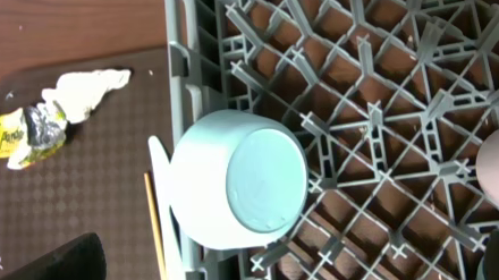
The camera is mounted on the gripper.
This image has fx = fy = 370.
A hand reaching in from which edge of the photo is less likely to knock the grey rack at (405,37), left or right?
Left.
If we cropped this photo down to only its right half, would the part of the grey rack at (405,37) still be in it?
Yes.
